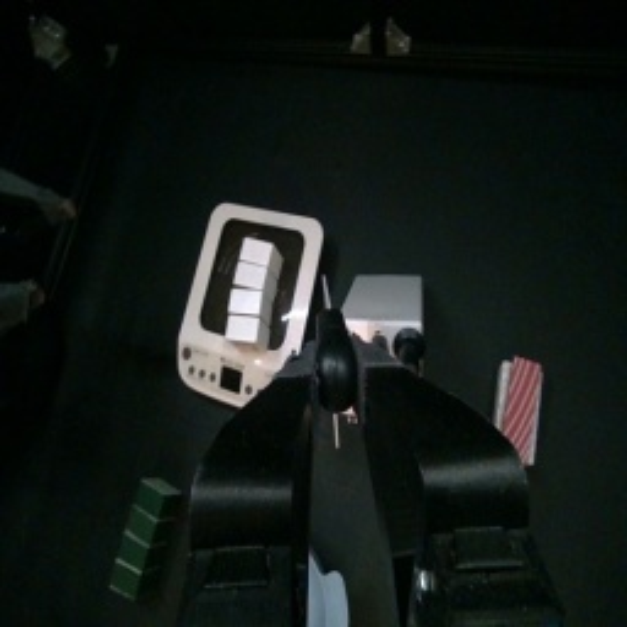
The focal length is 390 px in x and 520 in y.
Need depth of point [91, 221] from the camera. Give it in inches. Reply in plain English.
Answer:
From the lens, point [91, 221] is about 23.2in away.
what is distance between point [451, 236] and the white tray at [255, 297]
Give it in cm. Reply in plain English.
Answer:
The segment joining point [451, 236] and the white tray at [255, 297] has a length of 22.3cm.
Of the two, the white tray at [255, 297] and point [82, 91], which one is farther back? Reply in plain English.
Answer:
Of the white tray at [255, 297] and point [82, 91], the one sitting further away is point [82, 91].
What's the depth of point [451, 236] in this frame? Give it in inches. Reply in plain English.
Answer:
The depth of point [451, 236] is 16.7in.
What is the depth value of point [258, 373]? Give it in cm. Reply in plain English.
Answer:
The depth of point [258, 373] is 44.0cm.
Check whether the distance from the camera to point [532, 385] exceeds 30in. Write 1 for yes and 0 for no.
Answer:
0
